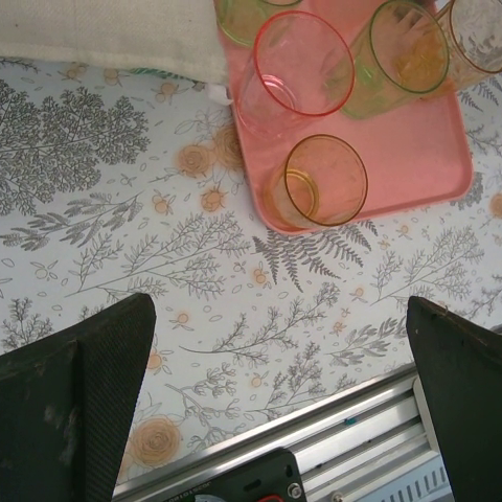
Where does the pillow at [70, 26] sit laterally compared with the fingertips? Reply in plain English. The side-to-side move that centers the gripper on the pillow at [70, 26] is 13.1 centimeters left.
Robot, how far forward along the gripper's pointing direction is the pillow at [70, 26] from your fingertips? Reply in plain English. The axial distance from the jaws to the pillow at [70, 26] is 18.7 centimeters.
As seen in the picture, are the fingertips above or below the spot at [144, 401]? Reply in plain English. The fingertips appear above the spot at [144, 401] in the picture.
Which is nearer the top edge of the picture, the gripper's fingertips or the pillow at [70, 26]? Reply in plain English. The pillow at [70, 26] is closer to the top edge than the gripper's fingertips.
